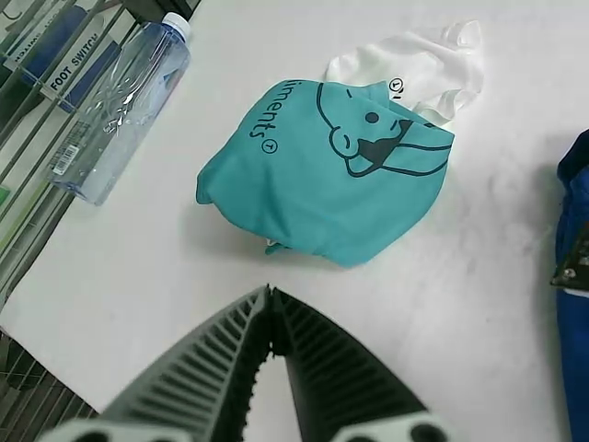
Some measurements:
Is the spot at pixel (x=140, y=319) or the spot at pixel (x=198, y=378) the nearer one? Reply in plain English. The spot at pixel (x=198, y=378), I think.
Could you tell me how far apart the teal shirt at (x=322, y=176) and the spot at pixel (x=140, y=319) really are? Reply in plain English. 0.210m or so.
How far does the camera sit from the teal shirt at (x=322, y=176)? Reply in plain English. Close to 0.306m.
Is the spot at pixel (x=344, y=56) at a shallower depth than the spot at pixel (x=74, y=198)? yes
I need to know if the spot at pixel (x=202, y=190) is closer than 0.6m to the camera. yes
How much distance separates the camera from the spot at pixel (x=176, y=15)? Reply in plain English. Roughly 0.480m.
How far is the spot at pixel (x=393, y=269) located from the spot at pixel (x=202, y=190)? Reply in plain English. My estimate is 0.155m.
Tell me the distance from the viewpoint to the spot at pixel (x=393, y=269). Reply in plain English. About 0.304m from the camera.
